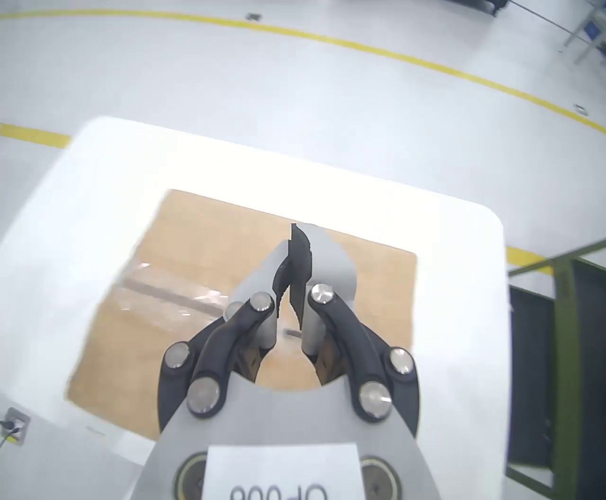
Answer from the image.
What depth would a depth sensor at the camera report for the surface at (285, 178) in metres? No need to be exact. 0.5 meters
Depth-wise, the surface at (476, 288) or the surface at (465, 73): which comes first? the surface at (476, 288)
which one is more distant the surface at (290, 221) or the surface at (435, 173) the surface at (435, 173)
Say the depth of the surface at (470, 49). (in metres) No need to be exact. 1.8 meters
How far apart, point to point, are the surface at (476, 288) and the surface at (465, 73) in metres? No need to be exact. 2.2 meters
